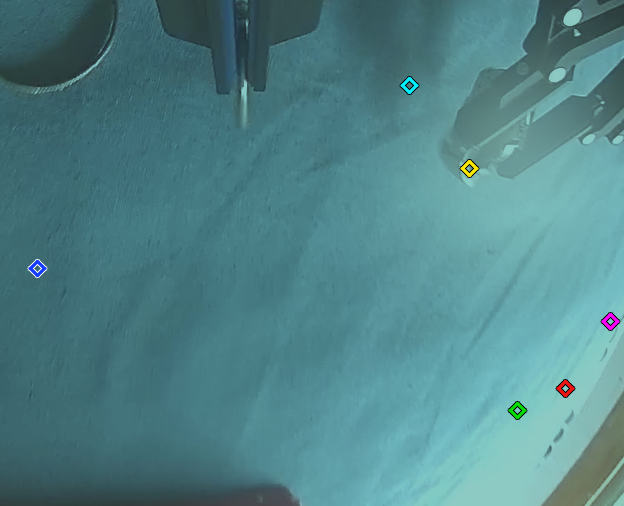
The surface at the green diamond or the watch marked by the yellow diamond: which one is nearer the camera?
the watch marked by the yellow diamond

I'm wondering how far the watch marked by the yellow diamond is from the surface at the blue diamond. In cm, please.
approx. 17.6 centimetres

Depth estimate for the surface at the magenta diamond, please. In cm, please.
approx. 59.4 centimetres

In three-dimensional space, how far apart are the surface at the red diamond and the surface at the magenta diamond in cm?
approx. 11.3 centimetres

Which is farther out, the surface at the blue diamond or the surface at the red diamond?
the surface at the red diamond

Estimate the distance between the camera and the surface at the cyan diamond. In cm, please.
approx. 20.6 centimetres

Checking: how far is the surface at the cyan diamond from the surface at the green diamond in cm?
approx. 42.9 centimetres

